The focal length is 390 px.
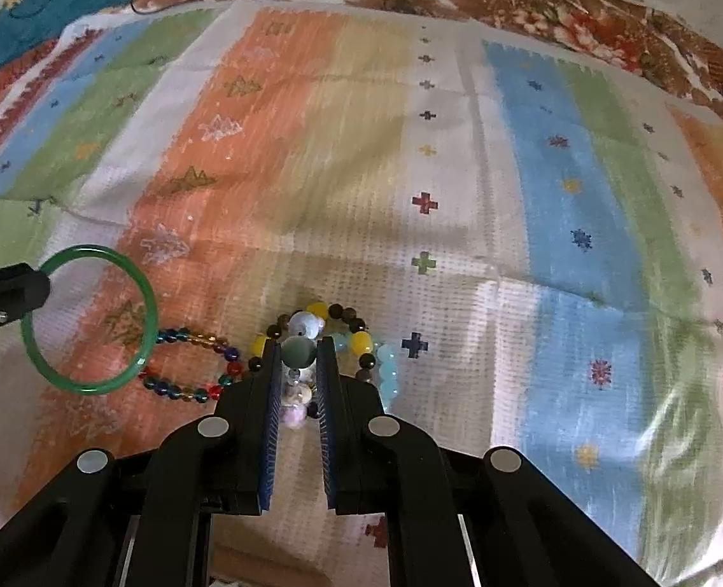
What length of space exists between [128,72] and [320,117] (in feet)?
0.898

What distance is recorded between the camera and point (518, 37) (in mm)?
467

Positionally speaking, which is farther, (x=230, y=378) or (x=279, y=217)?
(x=279, y=217)

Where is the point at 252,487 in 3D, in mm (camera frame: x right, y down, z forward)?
(-19, 36, 63)

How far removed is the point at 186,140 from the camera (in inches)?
12.35

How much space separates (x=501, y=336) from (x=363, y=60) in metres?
0.332

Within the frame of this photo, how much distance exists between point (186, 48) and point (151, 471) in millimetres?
506

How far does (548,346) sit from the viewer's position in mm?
243

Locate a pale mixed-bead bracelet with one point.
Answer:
(296, 346)

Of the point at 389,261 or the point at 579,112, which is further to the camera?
the point at 579,112

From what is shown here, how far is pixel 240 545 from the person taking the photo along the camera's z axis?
0.182m

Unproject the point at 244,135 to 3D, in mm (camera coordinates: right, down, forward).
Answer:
(-103, -143, 321)

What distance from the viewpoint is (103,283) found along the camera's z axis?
0.800 feet

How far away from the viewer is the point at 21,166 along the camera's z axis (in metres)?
0.292

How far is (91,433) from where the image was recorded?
19.4 cm

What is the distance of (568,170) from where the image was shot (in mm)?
329

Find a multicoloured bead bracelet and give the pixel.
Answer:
(191, 391)

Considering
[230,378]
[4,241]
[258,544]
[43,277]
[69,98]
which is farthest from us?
[69,98]

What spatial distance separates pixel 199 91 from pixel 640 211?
475 millimetres
